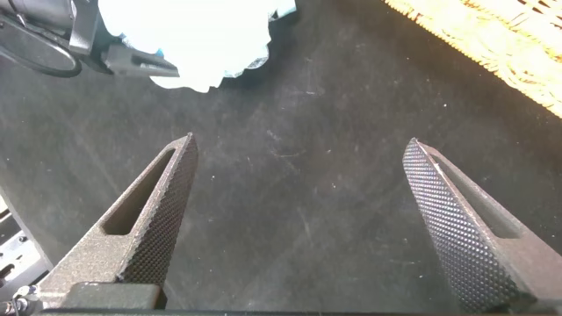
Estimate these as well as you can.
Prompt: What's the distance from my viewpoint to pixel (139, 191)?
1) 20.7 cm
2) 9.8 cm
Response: 2

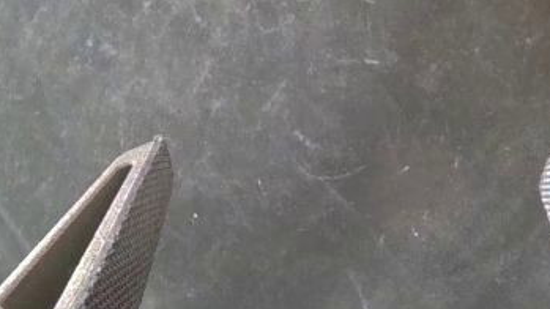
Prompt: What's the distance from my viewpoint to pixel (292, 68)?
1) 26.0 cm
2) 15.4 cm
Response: 1

